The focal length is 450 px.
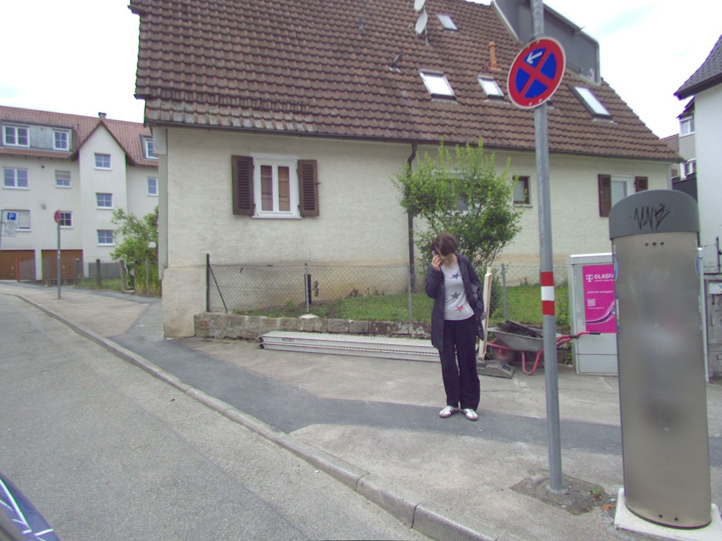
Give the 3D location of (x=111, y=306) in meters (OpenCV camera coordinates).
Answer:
(-6.87, 0.98, 12.44)

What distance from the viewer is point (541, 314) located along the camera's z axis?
6.69 metres

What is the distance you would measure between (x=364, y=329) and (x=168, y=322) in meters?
4.46

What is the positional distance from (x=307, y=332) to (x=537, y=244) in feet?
21.7

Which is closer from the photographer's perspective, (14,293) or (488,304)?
(488,304)

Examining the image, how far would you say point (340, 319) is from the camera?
23.7 feet

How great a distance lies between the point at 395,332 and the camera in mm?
6877

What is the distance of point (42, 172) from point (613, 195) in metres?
34.7

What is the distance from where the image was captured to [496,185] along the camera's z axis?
7.39 m

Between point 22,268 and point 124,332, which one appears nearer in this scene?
point 124,332

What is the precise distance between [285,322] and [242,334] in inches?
33.3

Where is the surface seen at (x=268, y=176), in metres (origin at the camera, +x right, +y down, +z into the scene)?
(-1.90, -1.86, 9.22)

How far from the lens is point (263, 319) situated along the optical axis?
7618mm

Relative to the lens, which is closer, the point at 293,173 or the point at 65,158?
the point at 293,173

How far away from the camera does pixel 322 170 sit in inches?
365

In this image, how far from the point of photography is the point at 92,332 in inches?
346

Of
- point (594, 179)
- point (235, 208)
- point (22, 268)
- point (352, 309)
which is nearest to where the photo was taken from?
point (352, 309)

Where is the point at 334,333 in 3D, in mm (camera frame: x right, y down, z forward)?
(-417, 973, 7159)

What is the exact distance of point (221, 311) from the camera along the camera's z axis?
8.23m

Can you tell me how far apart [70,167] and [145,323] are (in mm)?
28894

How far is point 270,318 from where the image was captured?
760 centimetres

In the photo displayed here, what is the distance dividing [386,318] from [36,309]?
11.7 metres

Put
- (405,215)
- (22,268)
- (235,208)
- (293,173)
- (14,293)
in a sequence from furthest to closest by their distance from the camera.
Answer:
(22,268), (14,293), (405,215), (293,173), (235,208)
